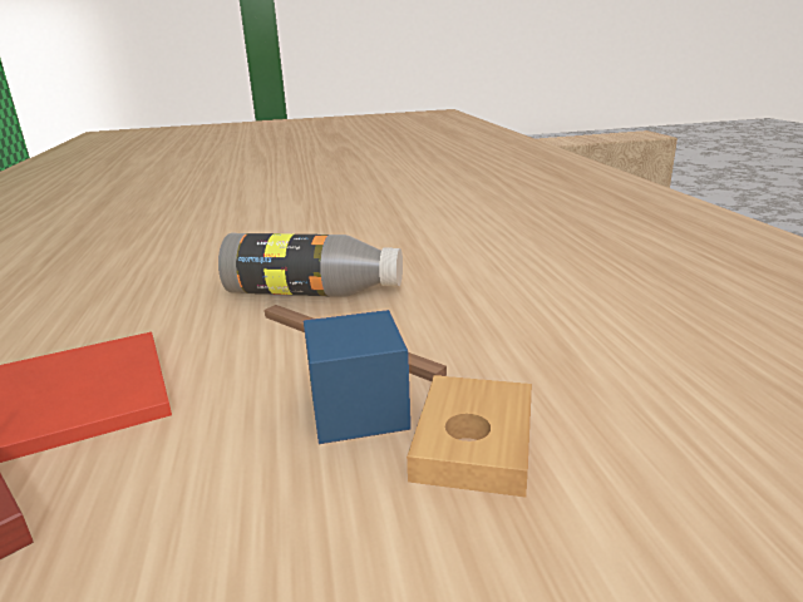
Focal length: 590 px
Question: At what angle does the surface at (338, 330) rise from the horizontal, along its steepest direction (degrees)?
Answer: Roughly 0 degrees

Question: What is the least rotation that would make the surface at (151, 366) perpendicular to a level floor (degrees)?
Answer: Roughly 90 degrees

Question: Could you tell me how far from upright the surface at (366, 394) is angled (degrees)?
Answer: Roughly 0 degrees

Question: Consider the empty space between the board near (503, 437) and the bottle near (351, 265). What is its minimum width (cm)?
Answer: Roughly 13 cm

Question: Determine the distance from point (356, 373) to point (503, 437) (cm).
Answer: Roughly 8 cm

